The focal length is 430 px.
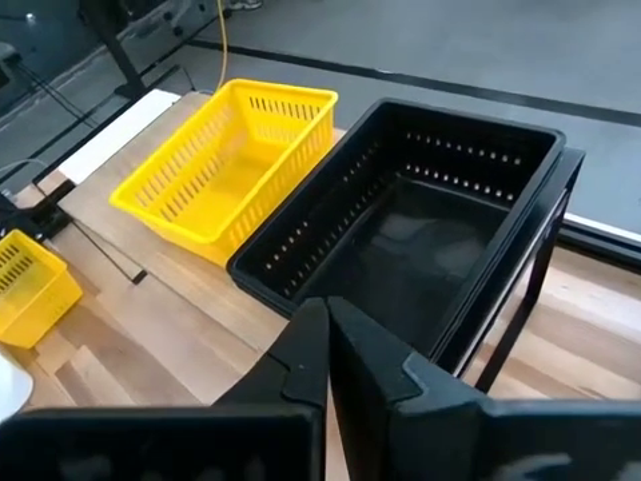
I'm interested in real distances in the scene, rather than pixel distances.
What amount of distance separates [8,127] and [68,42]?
2.608 ft

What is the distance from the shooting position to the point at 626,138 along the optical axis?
5.321 ft

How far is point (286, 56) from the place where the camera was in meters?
2.591

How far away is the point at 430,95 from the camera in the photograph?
6.678 feet

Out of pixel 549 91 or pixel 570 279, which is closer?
pixel 570 279

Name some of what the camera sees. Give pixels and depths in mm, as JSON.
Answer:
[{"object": "black basket", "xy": [411, 254], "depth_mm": 261}]

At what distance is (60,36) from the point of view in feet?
10.064

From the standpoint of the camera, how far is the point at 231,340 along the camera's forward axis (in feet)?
1.475

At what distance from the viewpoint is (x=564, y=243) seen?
1.381 feet

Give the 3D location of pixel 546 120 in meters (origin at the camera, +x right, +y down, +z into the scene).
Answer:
(0.890, -0.472, 1.767)

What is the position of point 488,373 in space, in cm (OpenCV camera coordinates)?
(13.8, 11.0, 36.7)

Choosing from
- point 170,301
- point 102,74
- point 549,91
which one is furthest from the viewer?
point 102,74

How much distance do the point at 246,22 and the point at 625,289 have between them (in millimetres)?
3206

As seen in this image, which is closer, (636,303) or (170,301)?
(636,303)

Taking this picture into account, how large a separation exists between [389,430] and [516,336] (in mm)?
360

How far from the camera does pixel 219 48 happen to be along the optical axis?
2.865 m

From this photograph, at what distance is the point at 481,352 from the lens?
380 millimetres

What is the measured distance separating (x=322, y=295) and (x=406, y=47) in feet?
7.847
